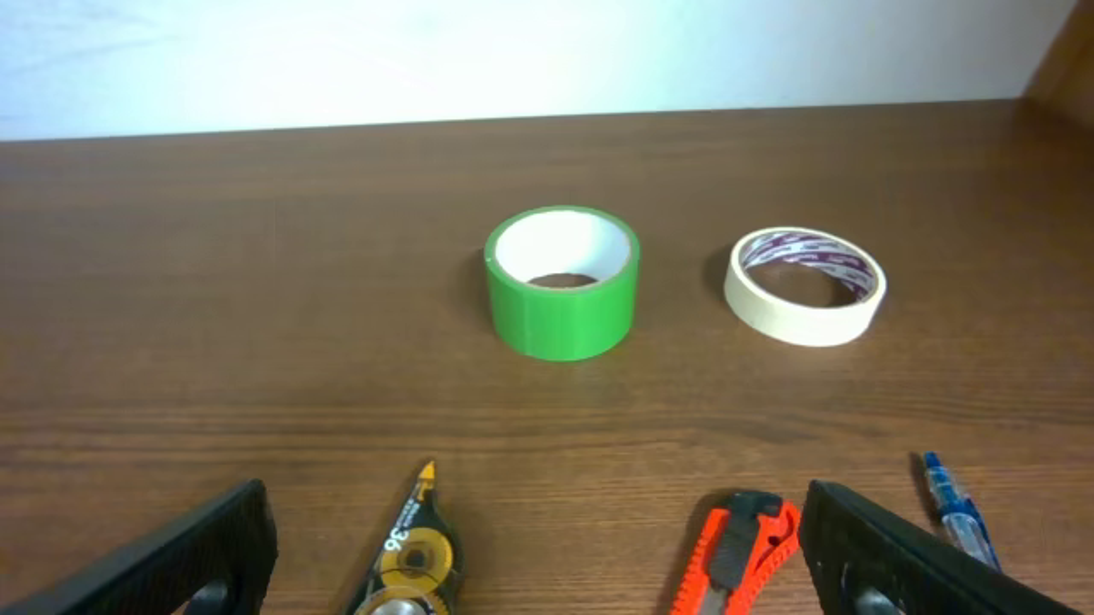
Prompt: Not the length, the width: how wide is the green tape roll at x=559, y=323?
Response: 82 millimeters

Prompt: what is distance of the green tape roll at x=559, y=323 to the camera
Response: 304 millimeters

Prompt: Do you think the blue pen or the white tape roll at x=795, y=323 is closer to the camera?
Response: the blue pen

